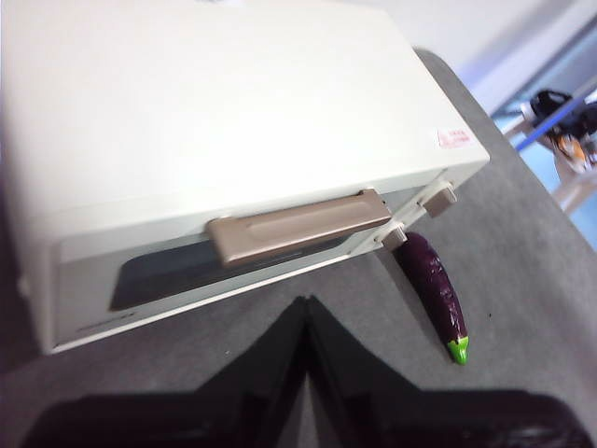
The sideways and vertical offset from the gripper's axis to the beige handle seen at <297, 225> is 0.2 inches left and 0.8 inches down.
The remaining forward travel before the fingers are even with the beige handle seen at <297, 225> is 5.4 inches.
